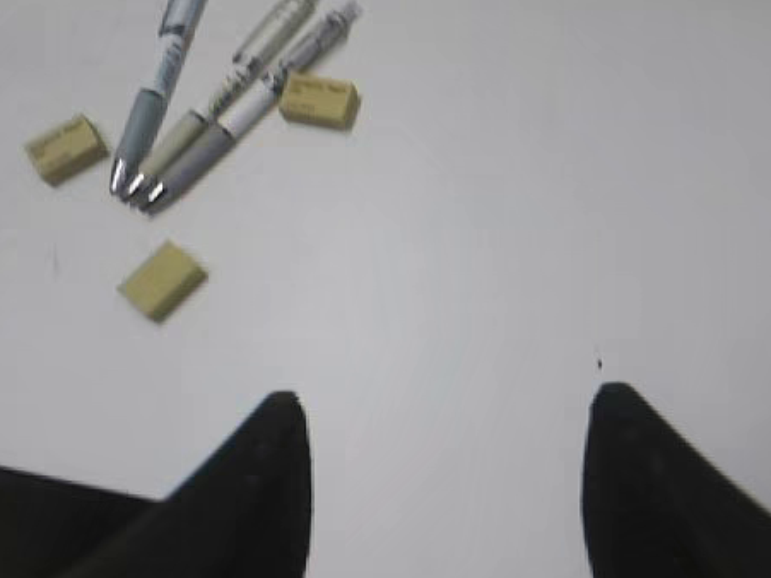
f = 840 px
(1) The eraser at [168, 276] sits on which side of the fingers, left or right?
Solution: To bring the tool in line with the eraser at [168, 276], nudge it left.
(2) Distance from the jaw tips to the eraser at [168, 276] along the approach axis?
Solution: The eraser at [168, 276] lies ahead of the gripper tips, along the gripper axis, by 9.2 inches.
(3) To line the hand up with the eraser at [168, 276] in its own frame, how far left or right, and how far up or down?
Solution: Aligning the claw with the eraser at [168, 276] in the end effector's frame takes 4.6 inches left and 2.9 inches down.
